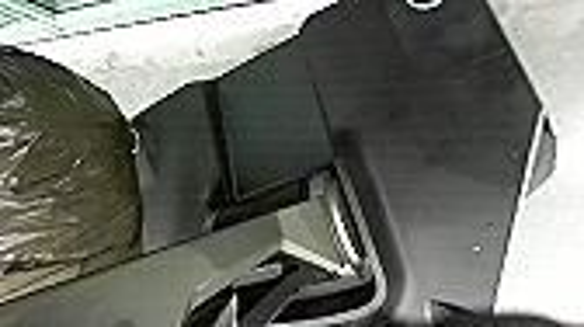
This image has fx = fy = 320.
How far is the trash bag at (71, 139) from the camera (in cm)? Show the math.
Real span ≈ 19.5 cm
Opposite edges: (71, 74), (71, 259)
Span in the image = 259 - 74 = 185 px
Distance = focal length · real span / span in the image = 320 · 19.5 / 185 = 33.7 cm
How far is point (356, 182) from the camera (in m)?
0.409
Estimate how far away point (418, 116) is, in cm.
39.6
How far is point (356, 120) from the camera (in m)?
0.424
